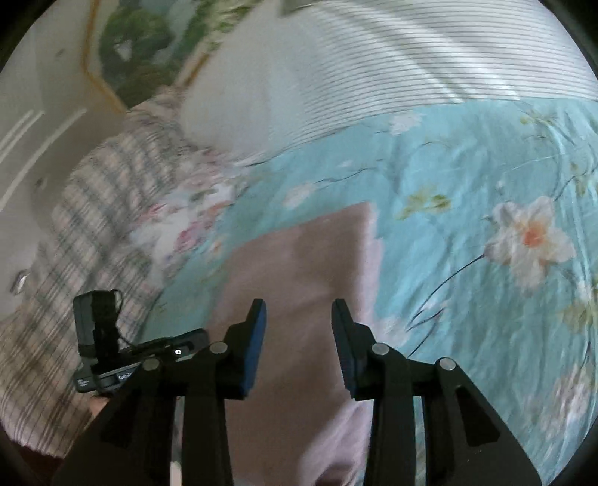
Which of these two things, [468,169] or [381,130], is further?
[381,130]

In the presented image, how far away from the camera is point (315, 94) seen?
387mm

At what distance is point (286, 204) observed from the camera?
419 mm

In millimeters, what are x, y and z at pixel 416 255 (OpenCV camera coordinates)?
(124, 9, 218)

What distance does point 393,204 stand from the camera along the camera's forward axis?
270 mm

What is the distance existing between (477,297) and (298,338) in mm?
163

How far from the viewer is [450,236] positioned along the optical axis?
0.202m

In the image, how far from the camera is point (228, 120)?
20.86 inches

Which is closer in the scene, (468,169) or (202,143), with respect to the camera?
(468,169)

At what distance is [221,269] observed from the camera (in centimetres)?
43.6

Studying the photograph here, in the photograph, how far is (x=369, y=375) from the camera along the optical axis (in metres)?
0.069

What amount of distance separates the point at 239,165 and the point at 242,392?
26.67 inches

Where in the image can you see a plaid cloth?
(93, 209)

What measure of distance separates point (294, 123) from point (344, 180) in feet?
0.725

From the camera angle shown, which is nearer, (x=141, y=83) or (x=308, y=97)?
(x=308, y=97)

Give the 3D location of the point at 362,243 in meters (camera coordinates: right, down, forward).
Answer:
(0.059, -0.003, 0.202)

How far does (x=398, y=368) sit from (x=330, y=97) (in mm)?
462

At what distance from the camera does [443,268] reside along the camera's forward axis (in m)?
0.191
